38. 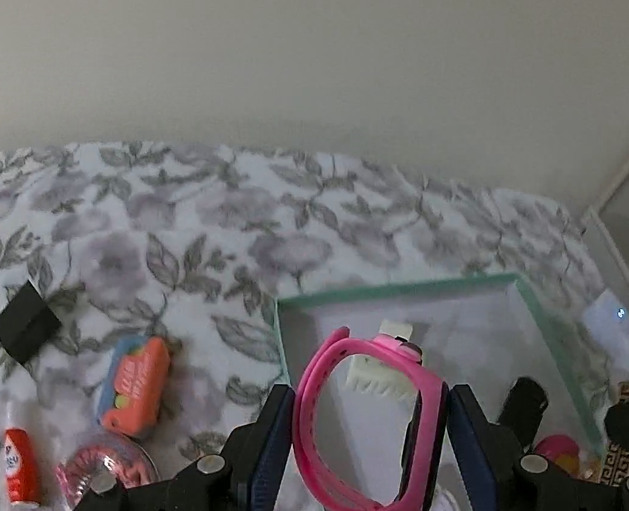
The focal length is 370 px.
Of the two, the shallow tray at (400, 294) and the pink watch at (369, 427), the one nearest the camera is the pink watch.
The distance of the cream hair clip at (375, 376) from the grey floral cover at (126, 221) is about 27.1 cm.
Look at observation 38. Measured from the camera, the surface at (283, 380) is 25.6 cm away.
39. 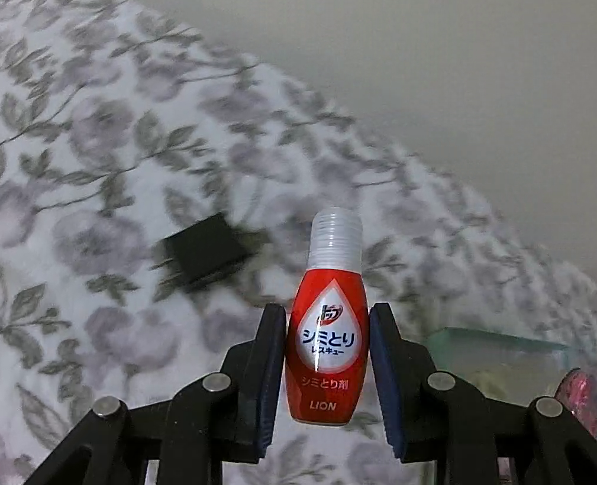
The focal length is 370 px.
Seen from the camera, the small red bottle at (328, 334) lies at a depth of 11.6 cm.
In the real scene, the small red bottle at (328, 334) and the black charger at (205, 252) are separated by 15.9 cm, point to point.
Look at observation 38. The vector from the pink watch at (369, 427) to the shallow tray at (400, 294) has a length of 11.2 cm.
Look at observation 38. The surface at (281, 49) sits 36.4 cm from the camera.
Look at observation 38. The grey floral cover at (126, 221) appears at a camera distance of 33.2 cm.
